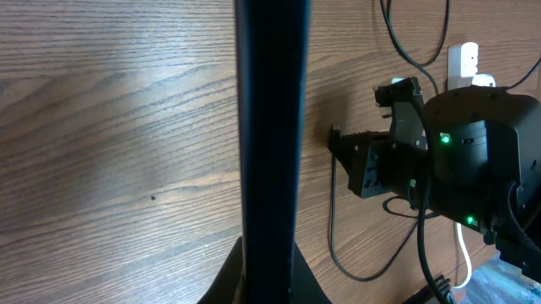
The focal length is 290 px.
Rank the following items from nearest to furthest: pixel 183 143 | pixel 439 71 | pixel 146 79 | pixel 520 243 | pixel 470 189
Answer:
pixel 520 243
pixel 470 189
pixel 146 79
pixel 183 143
pixel 439 71

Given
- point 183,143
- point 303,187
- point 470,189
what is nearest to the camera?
point 470,189

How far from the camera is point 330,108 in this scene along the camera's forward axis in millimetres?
396

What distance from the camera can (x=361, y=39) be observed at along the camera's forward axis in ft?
1.330

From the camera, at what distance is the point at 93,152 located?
0.867 feet

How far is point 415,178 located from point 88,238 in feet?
1.061

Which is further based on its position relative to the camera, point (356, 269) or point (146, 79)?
point (356, 269)

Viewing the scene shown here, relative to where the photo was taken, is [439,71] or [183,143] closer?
[183,143]

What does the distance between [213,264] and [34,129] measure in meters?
0.229

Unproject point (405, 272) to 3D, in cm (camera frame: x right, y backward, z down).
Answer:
(26.4, -55.5, 23.6)

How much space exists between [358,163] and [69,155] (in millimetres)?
283

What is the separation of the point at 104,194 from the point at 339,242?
335 mm

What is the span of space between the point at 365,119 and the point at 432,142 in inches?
8.49

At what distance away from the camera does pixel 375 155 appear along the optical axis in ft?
0.993

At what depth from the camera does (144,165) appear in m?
0.288

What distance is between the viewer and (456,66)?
50.4 cm

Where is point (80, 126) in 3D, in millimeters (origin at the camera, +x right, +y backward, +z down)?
(-172, -256, -23)

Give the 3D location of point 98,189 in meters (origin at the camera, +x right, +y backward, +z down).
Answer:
(-0.165, -0.271, 0.036)

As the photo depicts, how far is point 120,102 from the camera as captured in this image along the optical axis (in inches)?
10.58

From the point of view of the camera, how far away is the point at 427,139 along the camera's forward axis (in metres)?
0.226

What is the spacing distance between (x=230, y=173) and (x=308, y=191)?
12.2cm

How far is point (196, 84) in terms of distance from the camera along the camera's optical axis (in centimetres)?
30.1

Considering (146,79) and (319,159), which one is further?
(319,159)
